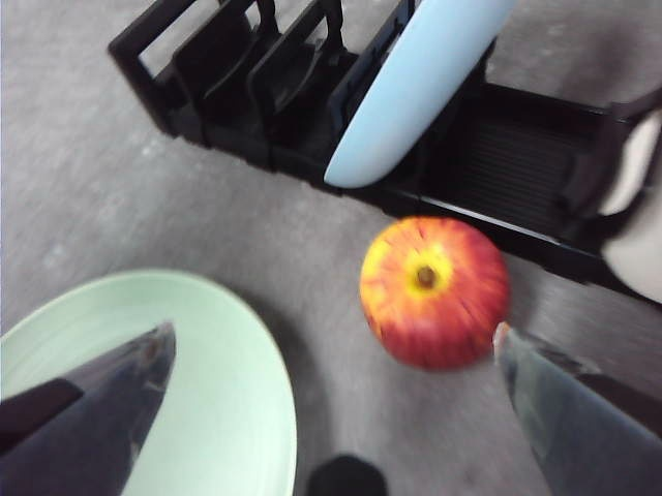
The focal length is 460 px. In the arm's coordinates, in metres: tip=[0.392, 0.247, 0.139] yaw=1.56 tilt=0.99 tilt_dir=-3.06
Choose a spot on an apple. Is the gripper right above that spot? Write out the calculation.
Apple: at (435, 291)
Where the gripper would land: (368, 437)
Error right in the picture: about 0.035 m
Error up in the picture: about 0.043 m
Picture right, in the arm's axes = (cos(yaw), sin(yaw)) = (cos(1.56), sin(1.56)) = (0.011, 1.000)
Picture up, in the arm's axes = (-sin(yaw), cos(yaw)) = (-1.000, 0.011)
Move = error right * picture right + error up * picture up = 0.035 * (0.011, 1.000) + 0.043 * (-1.000, 0.011) = (-0.043, 0.035) m
Target = tip + move = (0.392, 0.247) + (-0.043, 0.035) = (0.349, 0.282) m
Length of the move = sqrt((-0.043)^2 + 0.035^2) = 0.055 m
Lined up (within 0.02 m)? 0.055 >= 0.02, so no
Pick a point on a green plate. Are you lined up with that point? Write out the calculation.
Green plate: at (221, 438)
Where the gripper would land: (368, 437)
Error right in the picture: about -0.076 m
Error up in the picture: about 0.002 m
Picture right, in the arm's axes = (cos(yaw), sin(yaw)) = (cos(1.56), sin(1.56)) = (0.011, 1.000)
Picture up, in the arm's axes = (-sin(yaw), cos(yaw)) = (-1.000, 0.011)
Move = error right * picture right + error up * picture up = -0.076 * (0.011, 1.000) + 0.002 * (-1.000, 0.011) = (-0.003, -0.076) m
Target = tip + move = (0.392, 0.247) + (-0.003, -0.076) = (0.389, 0.171) m
Length of the move = sqrt((-0.003)^2 + (-0.076)^2) = 0.076 m
Lined up (within 0.02 m)? 0.076 >= 0.02, so no
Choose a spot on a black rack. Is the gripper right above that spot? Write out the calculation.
Black rack: at (520, 164)
Where the gripper would land: (368, 437)
Error right in the picture: about 0.102 m
Error up in the picture: about 0.157 m
Picture right, in the arm's axes = (cos(yaw), sin(yaw)) = (cos(1.56), sin(1.56)) = (0.011, 1.000)
Picture up, in the arm's axes = (-sin(yaw), cos(yaw)) = (-1.000, 0.011)
Move = error right * picture right + error up * picture up = 0.102 * (0.011, 1.000) + 0.157 * (-1.000, 0.011) = (-0.156, 0.104) m
Target = tip + move = (0.392, 0.247) + (-0.156, 0.104) = (0.236, 0.351) m
Length of the move = sqrt((-0.156)^2 + 0.104^2) = 0.187 m
Lined up (within 0.02 m)? 0.187 >= 0.02, so no
